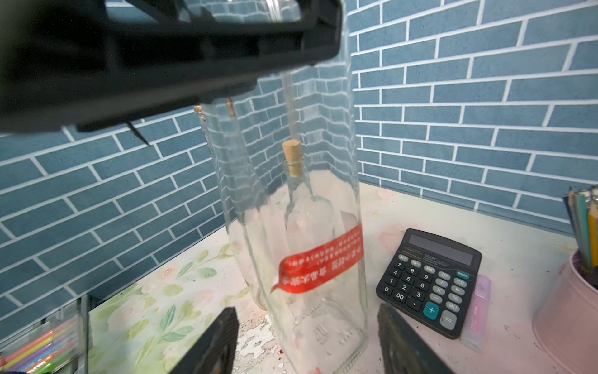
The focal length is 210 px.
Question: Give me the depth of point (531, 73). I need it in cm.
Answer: Roughly 35.9cm.

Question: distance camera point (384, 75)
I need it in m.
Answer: 0.537m.

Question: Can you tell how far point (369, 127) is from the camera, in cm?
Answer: Approximately 63.8cm.

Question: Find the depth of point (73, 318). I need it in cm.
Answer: It's about 41.6cm away.

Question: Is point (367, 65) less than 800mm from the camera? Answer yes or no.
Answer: yes

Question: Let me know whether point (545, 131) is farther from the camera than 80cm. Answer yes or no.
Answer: no

